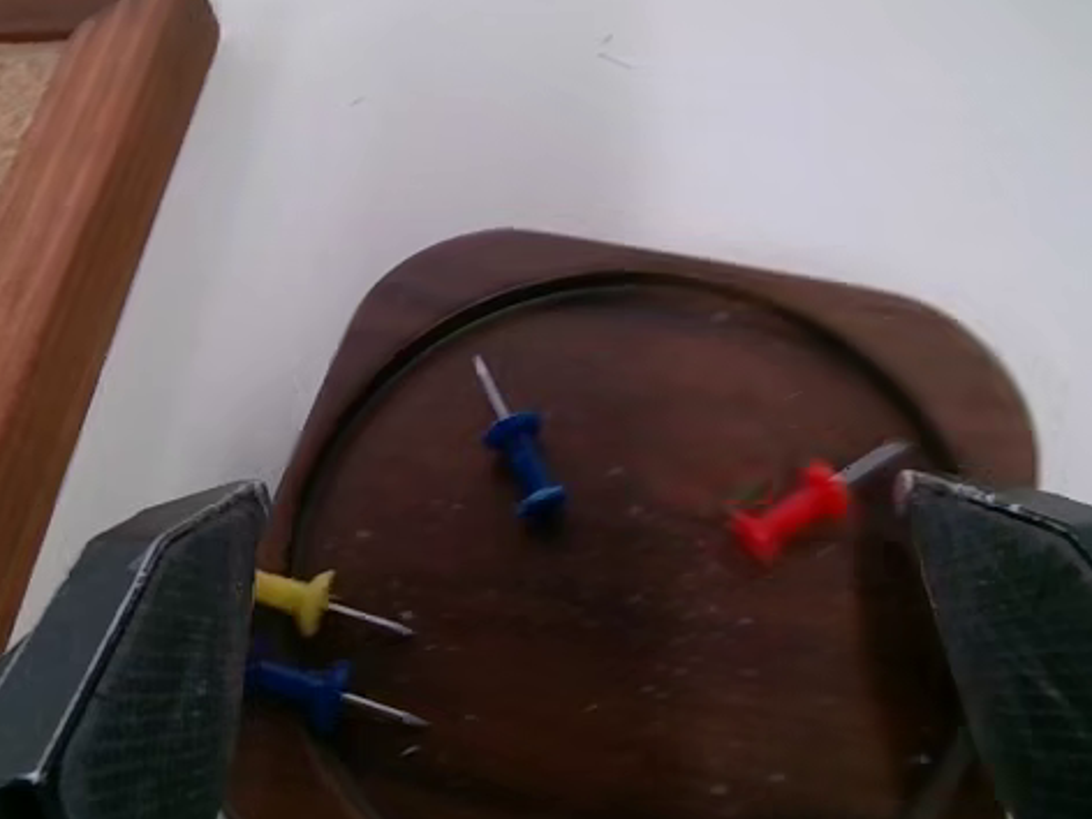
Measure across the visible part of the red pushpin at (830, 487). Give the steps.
Actual size ≈ 2.6 cm
Endpoints: (744, 545), (898, 442)
Apparent size = sqrt((898 - 744)^2 + (545 - 442)^2) = 185 px
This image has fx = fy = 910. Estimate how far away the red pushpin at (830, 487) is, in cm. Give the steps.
Distance = focal length * actual size / apparent size = 910 * 2.6 / 185 = 12.8 cm
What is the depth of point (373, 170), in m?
0.172
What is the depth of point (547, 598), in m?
0.123
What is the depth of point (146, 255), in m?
0.166
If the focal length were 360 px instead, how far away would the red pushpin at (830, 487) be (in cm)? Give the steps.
Distance = focal length * actual size / apparent size = 360 * 2.6 / 185 = 5.1 cm
